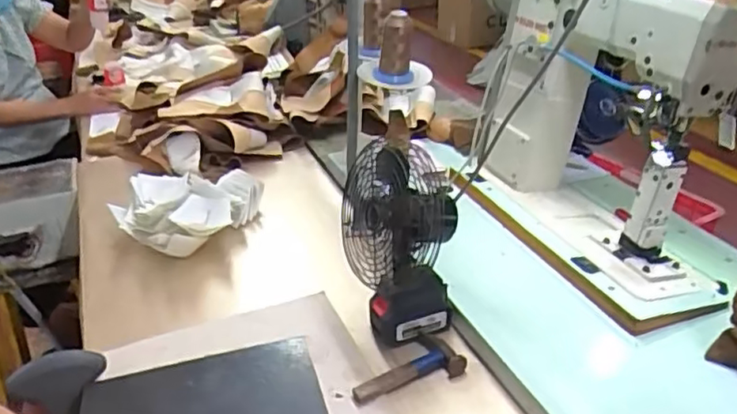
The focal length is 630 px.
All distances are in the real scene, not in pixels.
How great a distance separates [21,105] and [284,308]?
120.0 cm

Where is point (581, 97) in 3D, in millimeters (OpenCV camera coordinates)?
(397, -204, 1183)

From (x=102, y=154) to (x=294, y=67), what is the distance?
522 mm

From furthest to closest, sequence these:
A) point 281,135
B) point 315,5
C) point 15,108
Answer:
point 315,5 > point 15,108 > point 281,135

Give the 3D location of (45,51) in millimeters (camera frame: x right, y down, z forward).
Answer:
(-1296, -624, 2547)

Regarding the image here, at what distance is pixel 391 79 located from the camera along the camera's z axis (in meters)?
1.054

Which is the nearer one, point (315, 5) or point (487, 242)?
point (487, 242)

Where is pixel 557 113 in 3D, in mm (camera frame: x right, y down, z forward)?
(354, -176, 1193)

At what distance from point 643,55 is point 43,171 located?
1264mm

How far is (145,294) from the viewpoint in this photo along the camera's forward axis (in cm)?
110.0

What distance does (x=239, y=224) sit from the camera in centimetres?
118.9

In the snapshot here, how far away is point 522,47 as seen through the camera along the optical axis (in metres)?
1.156

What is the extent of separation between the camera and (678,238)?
1.102 m

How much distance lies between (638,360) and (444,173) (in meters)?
0.546

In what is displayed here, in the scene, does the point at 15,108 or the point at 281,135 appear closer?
the point at 281,135

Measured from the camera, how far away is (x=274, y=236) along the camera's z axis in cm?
122.1

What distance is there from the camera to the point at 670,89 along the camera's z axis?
3.008 ft

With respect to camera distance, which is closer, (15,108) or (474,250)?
(474,250)

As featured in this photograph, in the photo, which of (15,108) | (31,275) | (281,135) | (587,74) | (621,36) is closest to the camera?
(621,36)

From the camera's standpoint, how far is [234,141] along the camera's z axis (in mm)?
1433

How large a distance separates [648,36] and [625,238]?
1.047 ft

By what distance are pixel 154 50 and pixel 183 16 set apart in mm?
442

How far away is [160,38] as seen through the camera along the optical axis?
208.9 cm
